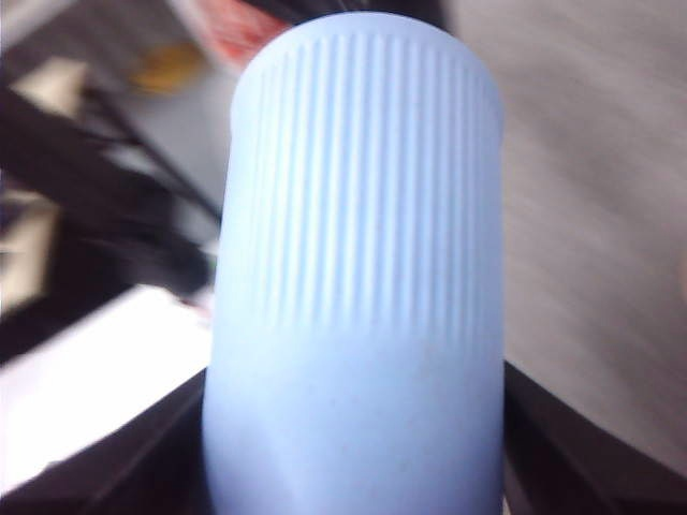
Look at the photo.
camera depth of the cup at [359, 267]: 74 millimeters
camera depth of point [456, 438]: 74 millimeters
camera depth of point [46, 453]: 528 millimeters
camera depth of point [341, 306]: 73 millimeters
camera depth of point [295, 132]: 82 millimeters
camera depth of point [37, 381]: 605 millimeters
